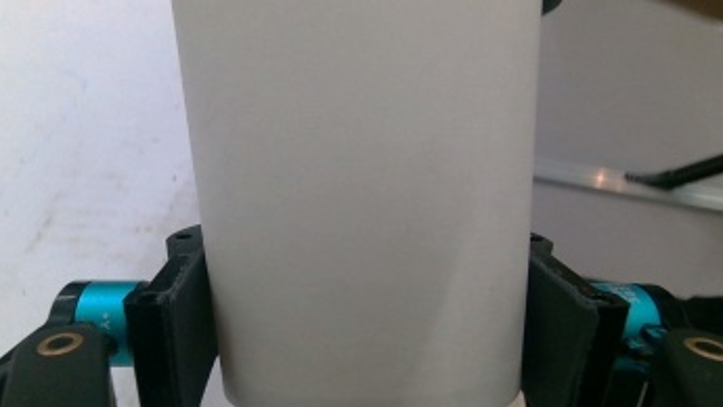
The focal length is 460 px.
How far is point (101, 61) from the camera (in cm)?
39.2
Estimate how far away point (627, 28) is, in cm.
201.7
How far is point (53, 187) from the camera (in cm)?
29.0
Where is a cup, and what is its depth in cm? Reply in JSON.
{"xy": [361, 210], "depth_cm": 5.7}
